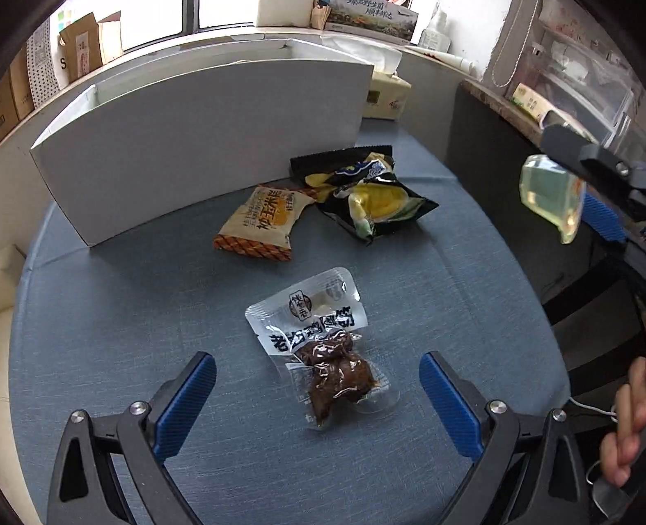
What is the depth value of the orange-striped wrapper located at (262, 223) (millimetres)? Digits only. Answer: 177
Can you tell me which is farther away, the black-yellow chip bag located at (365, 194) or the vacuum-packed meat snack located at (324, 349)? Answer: black-yellow chip bag
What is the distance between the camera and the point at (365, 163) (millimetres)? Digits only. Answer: 200
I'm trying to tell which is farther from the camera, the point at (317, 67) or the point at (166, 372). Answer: point at (317, 67)
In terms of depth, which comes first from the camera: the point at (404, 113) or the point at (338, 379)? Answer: point at (338, 379)
